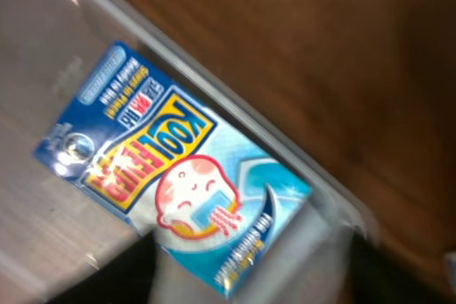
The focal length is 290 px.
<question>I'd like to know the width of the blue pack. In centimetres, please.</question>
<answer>10.1 cm</answer>
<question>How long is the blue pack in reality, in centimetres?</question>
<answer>17.0 cm</answer>
